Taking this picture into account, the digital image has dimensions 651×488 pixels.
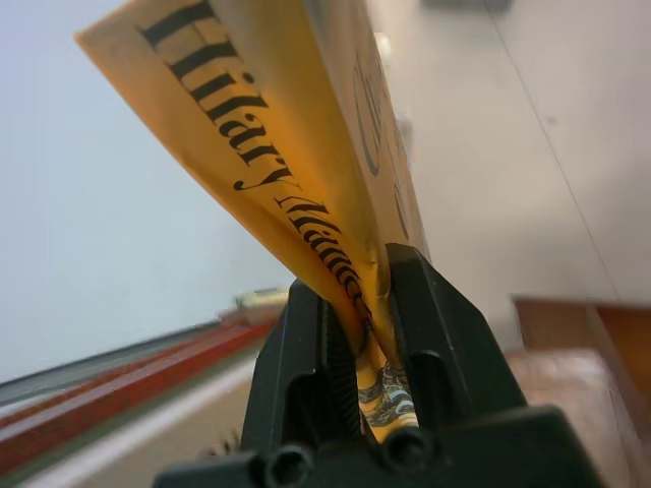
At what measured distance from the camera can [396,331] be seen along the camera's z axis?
66 mm

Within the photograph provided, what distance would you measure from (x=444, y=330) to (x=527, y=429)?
0.060 feet

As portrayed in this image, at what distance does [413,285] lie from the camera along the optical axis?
0.231 feet

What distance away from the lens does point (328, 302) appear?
7.3 centimetres

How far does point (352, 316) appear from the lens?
0.07 meters

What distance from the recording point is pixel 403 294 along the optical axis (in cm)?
6.9

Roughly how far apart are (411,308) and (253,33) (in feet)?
0.15

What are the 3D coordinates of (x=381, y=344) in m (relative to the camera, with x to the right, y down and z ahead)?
(0.011, 0.019, 0.078)

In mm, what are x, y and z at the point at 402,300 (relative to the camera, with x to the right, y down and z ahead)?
(13, 9, 68)

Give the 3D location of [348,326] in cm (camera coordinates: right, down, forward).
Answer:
(0.4, 1.5, 7.5)

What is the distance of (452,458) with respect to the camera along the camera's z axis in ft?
0.16

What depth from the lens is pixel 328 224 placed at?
2.44 inches

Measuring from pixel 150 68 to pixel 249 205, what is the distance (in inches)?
0.87

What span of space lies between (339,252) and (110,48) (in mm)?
42

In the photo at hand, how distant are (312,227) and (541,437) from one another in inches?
1.60

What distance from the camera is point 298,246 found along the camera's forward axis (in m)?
0.06

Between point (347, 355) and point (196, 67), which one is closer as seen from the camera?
point (196, 67)

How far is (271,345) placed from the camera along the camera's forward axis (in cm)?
6.9

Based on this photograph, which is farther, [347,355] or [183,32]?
[347,355]
